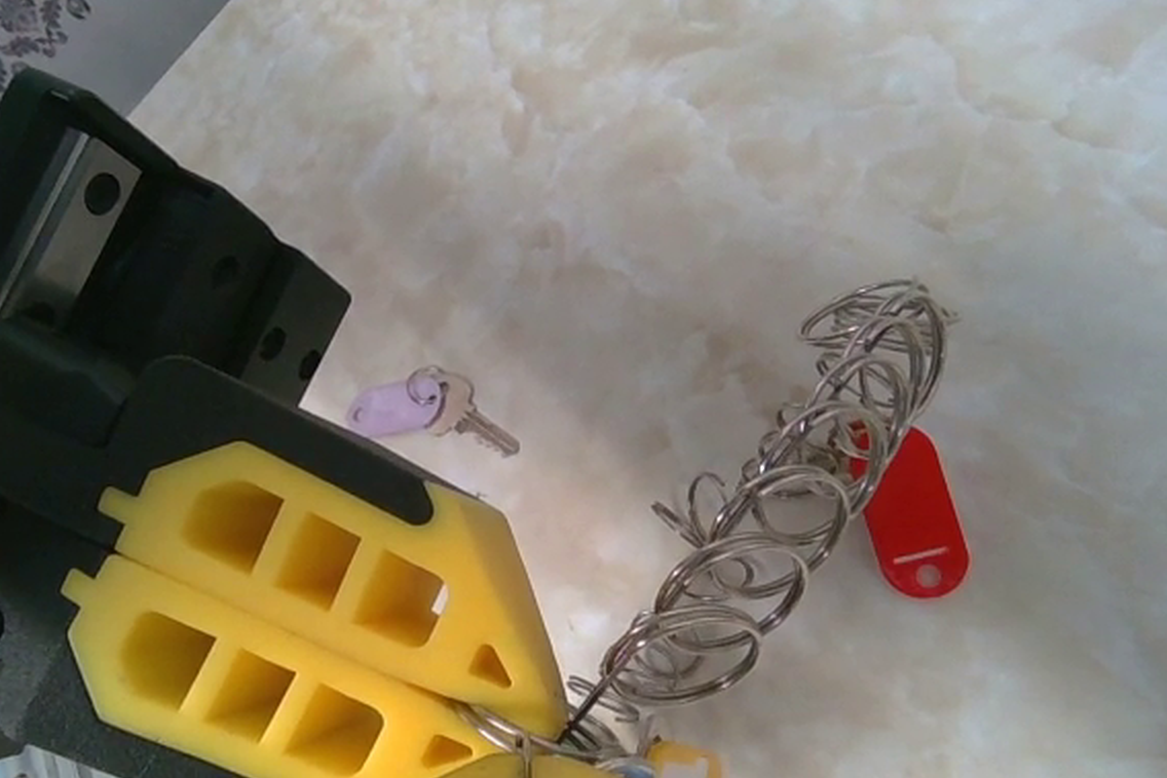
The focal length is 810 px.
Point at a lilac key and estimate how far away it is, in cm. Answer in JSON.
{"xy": [393, 409], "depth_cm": 33.5}
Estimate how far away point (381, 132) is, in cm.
40.6
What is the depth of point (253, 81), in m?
0.483
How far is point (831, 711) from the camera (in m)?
0.222
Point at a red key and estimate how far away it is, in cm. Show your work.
Location: (913, 524)
Opposite edges: (870, 530), (952, 504)
Apparent size = sqrt((952 - 870)^2 + (530 - 504)^2) = 86 px
Actual size: about 2.2 cm
Depth = focal length * actual size / apparent size = 810 * 2.2 / 86 = 20.7 cm
